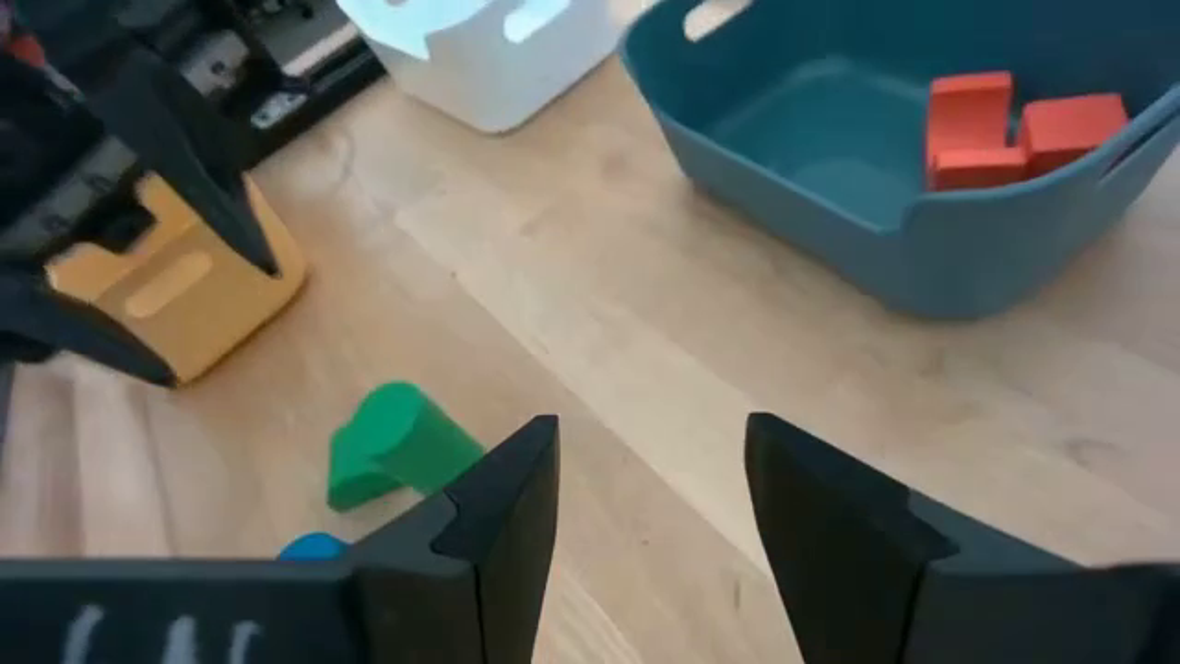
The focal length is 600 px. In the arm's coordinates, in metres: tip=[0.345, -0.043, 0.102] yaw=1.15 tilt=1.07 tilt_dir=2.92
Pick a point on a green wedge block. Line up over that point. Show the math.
Green wedge block: pixel (402, 445)
Spot straight below the gripper: (744, 599)
Error right in the image ≈ -0.100 m
Error up in the image ≈ 0.044 m
Image right, in the arm's axes = (cos(yaw), sin(yaw)) = (cos(1.15), sin(1.15)) = (0.408, 0.913)
Image up, in the arm's axes = (-sin(yaw), cos(yaw)) = (-0.913, 0.408)
Move = error right × image right + error up × image up = -0.100 × (0.408, 0.913) + 0.044 × (-0.913, 0.408) = (-0.081, -0.073) m
Goal = tip + move = (0.345, -0.043) + (-0.081, -0.073) = (0.264, -0.116) m
Length of the move = √((-0.081)² + (-0.073)²) = 0.109 m
Already lined up (within 0.02 m)? 0.109 ≥ 0.02, so no
